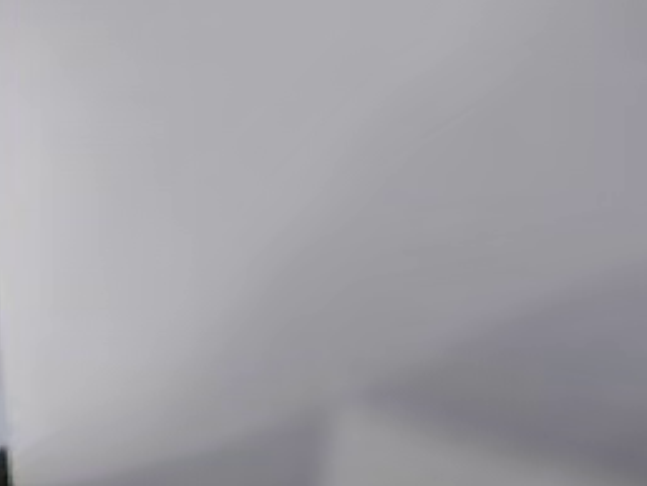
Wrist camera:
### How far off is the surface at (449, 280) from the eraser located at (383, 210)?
7 millimeters

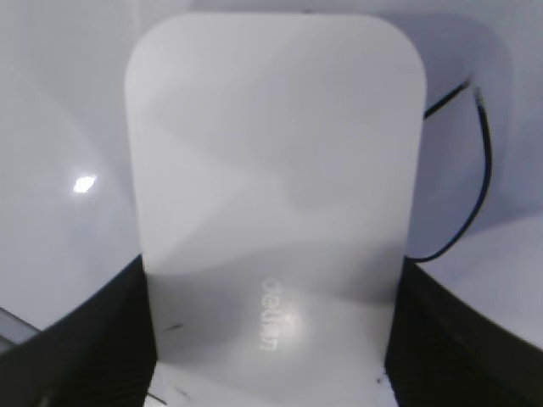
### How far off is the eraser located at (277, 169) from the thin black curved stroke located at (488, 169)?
63 millimeters

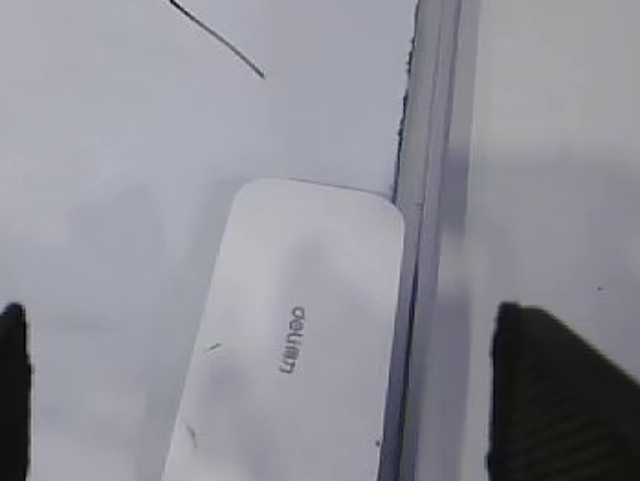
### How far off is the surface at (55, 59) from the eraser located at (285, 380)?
191 millimeters

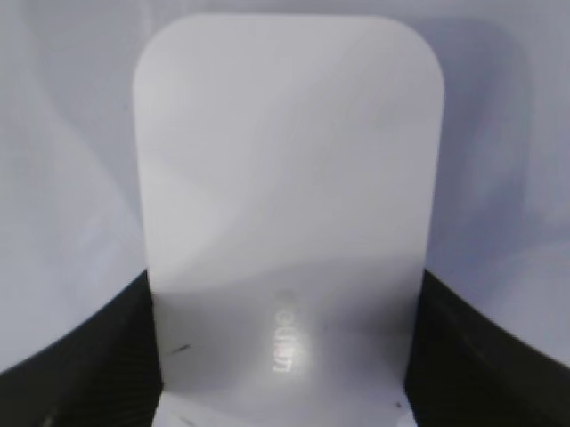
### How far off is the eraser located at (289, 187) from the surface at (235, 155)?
13 millimeters

